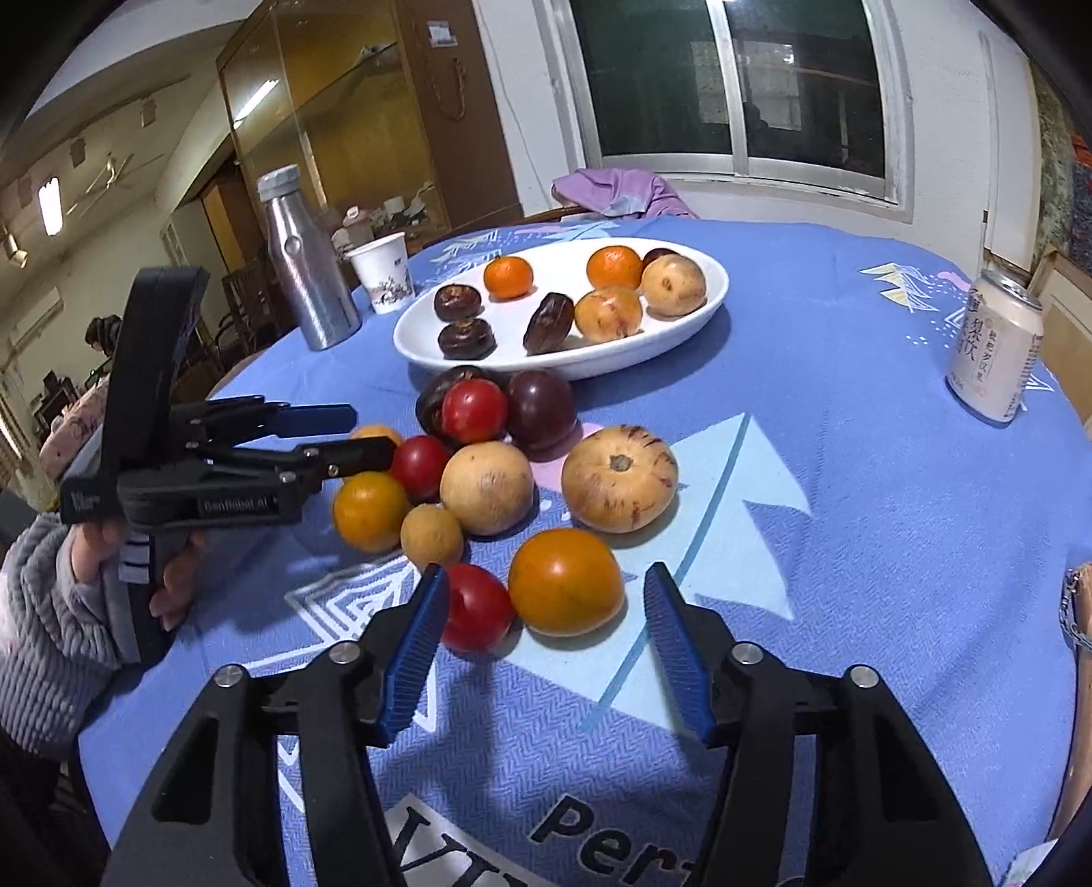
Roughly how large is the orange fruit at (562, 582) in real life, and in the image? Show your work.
Physical size ≈ 3.6 cm
Edge pixels: (511, 598), (617, 565)
Size in the image = √((617 - 511)² + (598 - 565)²) = 111 px
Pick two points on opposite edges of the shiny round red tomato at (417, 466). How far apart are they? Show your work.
Physical size ≈ 3.1 cm
Edge pixels: (408, 496), (428, 435)
Size in the image = √((428 - 408)² + (496 - 435)²) = 64 px
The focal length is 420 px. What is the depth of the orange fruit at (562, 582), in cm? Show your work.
Depth = focal length × physical size / size in the image = 420 × 3.6 / 111 = 13.6 cm
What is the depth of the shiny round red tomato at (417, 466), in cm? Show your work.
Depth = focal length × physical size / size in the image = 420 × 3.1 / 64 = 20.3 cm
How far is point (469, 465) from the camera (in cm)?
17.5
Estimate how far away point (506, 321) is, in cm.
33.4
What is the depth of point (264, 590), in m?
0.179
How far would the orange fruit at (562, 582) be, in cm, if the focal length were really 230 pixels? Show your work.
Depth = focal length × physical size / size in the image = 230 × 3.6 / 111 = 7.5 cm
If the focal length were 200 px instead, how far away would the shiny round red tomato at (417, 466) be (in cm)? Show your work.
Depth = focal length × physical size / size in the image = 200 × 3.1 / 64 = 9.7 cm
